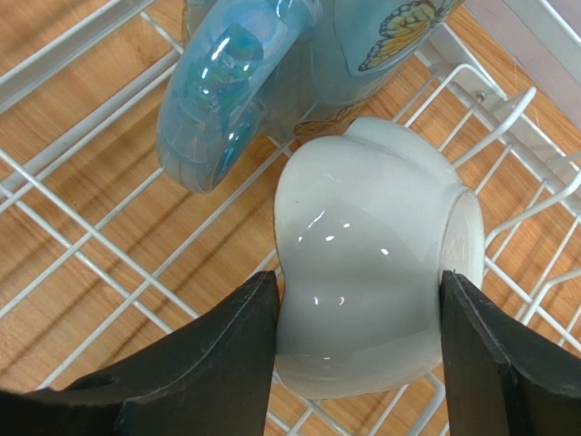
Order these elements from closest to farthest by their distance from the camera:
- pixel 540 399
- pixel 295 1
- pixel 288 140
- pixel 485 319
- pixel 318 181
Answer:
pixel 540 399 < pixel 485 319 < pixel 295 1 < pixel 318 181 < pixel 288 140

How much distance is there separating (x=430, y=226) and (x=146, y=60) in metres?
0.179

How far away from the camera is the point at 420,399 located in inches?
9.98

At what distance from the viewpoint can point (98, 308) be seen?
9.09 inches

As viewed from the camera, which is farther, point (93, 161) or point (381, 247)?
point (93, 161)

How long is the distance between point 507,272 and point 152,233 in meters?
0.190

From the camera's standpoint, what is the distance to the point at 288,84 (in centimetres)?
16.5

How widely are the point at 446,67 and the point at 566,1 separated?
0.308 ft

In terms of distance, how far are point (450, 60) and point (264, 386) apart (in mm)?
173

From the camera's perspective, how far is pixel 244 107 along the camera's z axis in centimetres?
12.5

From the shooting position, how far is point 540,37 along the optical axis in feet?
0.636

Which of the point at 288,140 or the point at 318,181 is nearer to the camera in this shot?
the point at 318,181

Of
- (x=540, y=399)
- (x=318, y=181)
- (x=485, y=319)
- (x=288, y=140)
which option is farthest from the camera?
(x=288, y=140)

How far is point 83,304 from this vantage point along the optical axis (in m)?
0.230

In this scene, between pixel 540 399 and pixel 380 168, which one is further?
pixel 380 168

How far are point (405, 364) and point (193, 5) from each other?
0.435 ft

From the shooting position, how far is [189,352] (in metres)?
0.090

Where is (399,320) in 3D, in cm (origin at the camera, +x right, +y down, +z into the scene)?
(3.0, 2.8, 13.5)

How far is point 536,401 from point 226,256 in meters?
0.197

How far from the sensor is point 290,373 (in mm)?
143

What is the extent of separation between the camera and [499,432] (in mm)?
68

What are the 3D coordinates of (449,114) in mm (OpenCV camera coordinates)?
(90, -58, 280)

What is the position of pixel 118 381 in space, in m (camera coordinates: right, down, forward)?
(-0.025, 0.024, 0.077)
